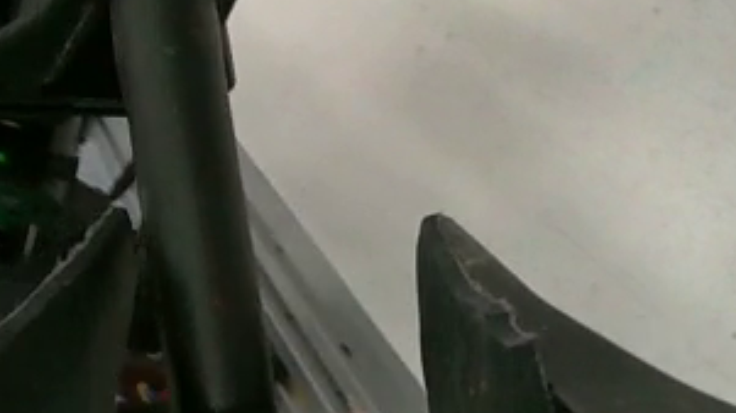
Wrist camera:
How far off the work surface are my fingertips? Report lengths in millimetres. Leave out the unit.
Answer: 222
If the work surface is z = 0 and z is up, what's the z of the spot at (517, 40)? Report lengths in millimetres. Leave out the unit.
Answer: 0
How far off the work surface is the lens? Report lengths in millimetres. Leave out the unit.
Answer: 302
